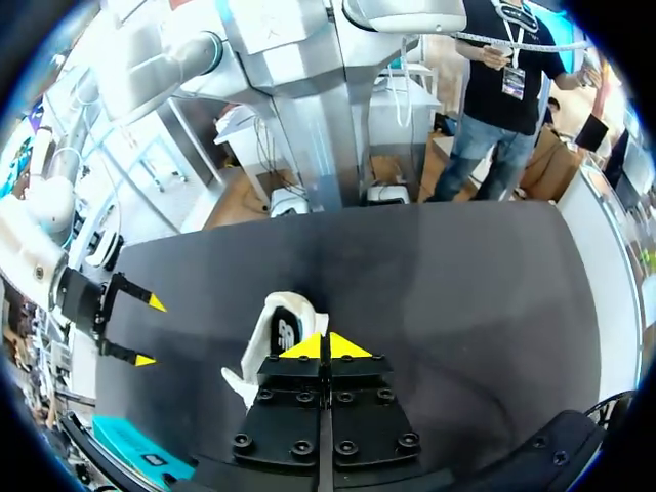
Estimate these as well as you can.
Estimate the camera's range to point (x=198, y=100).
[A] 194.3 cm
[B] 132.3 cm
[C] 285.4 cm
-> B
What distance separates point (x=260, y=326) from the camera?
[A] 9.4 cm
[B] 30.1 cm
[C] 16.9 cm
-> B
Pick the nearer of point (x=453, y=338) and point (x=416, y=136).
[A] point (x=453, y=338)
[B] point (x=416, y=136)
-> A
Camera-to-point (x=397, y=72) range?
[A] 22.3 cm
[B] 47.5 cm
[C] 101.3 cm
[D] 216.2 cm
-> C
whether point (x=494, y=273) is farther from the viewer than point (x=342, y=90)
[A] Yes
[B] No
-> B
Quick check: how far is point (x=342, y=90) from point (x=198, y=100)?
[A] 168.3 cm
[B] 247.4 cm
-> A
